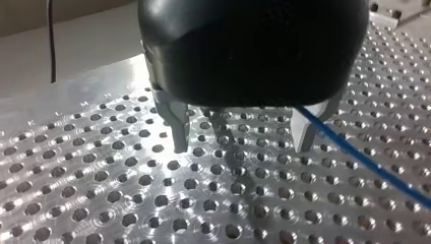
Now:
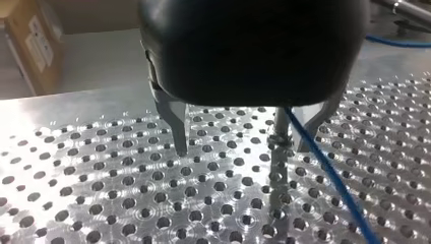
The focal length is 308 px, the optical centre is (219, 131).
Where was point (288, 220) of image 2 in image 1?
[249, 173]
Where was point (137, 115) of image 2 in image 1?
[47, 121]
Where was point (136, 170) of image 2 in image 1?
[73, 178]
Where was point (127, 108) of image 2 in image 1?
[30, 116]
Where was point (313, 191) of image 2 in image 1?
[260, 142]
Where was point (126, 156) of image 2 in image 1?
[53, 167]
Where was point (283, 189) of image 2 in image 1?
[234, 148]
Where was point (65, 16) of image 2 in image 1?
out of view
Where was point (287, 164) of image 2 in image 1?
[228, 125]
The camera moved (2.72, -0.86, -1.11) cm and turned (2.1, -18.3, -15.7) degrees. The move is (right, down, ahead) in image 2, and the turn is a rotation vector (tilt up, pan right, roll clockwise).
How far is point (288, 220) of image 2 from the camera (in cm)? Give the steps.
In image 1: (249, 173)
Lens distortion: small
Without the rotation = (249, 173) rotated by (-2.1, 18.3, 15.7) degrees = (339, 210)
Disparity in x = 339 - 288 = 51 px
Pixels from centre = 339 - 219 = 120 px
Depth = (focal length * move right - pixels from centre * move ahead) / disparity = (308 * 2.72 - 120 * (-1.11)) / 51 = (837.76 - (-133.2)) / 51 = 970.96 / 51 = 19.0 cm
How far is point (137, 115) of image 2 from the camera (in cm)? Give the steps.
In image 1: (47, 121)
Lens distortion: small
Without the rotation = (47, 121) rotated by (-2.1, 18.3, 15.7) degrees = (165, 104)
Disparity in x = 165 - 137 = 28 px
Pixels from centre = 165 - 219 = -54 px
Depth = (focal length * move right - pixels from centre * move ahead) / disparity = (308 * 2.72 - (-54) * (-1.11)) / 28 = (837.76 - 59.94) / 28 = 777.82 / 28 = 27.8 cm
